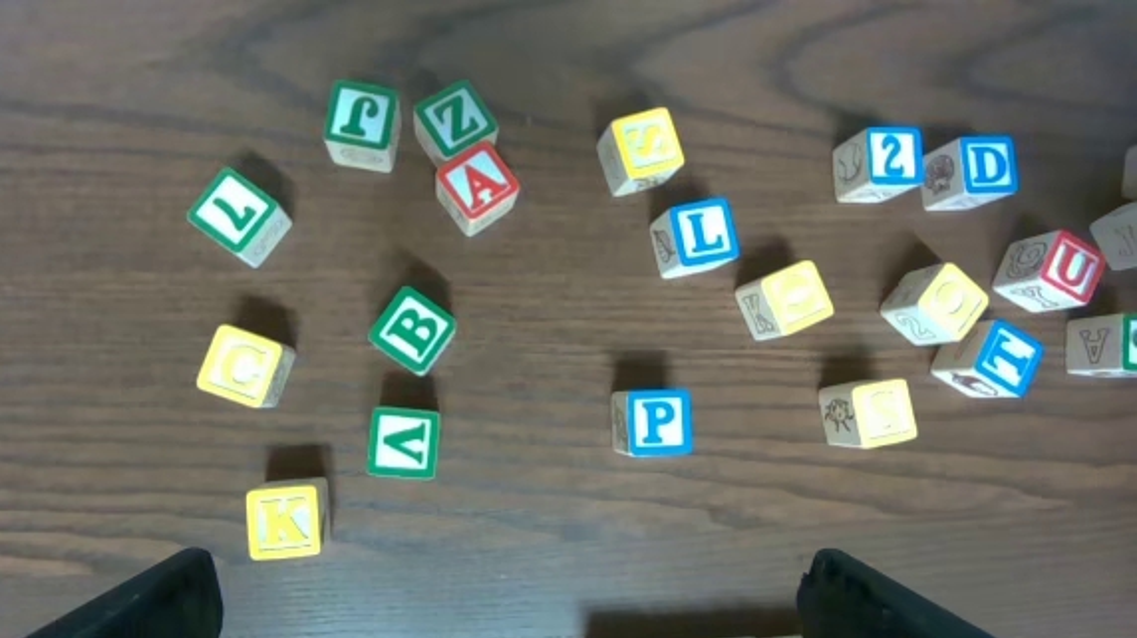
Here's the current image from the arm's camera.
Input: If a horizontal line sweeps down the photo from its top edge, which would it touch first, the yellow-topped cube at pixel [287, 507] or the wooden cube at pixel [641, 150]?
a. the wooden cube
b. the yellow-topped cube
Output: a
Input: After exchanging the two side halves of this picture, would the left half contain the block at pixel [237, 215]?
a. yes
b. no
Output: b
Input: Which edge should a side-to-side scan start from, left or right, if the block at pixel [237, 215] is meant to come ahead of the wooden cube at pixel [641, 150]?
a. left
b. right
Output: a
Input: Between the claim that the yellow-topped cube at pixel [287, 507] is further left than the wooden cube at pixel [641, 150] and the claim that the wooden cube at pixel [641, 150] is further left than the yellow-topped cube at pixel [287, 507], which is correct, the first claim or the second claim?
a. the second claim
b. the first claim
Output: b
